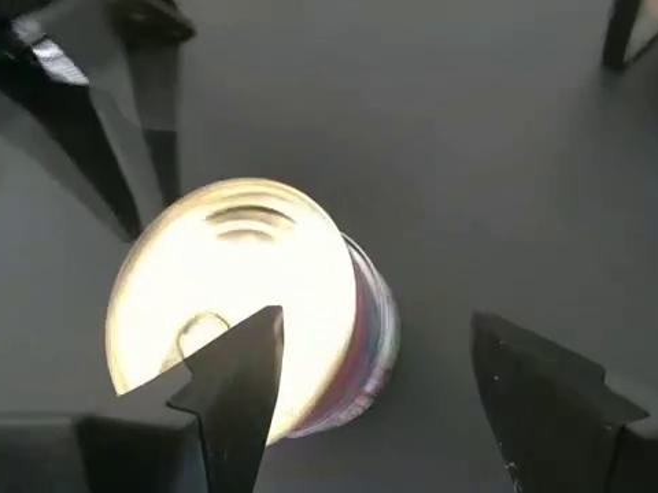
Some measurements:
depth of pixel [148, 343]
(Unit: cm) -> Maybe 14.6 cm.
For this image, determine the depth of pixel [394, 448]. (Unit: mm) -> It's about 176 mm away.
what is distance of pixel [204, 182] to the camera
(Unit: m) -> Roughly 0.257 m.
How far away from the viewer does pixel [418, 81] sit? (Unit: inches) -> Close to 9.1 in.
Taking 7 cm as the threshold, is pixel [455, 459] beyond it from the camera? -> yep
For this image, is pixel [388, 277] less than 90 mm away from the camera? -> nope
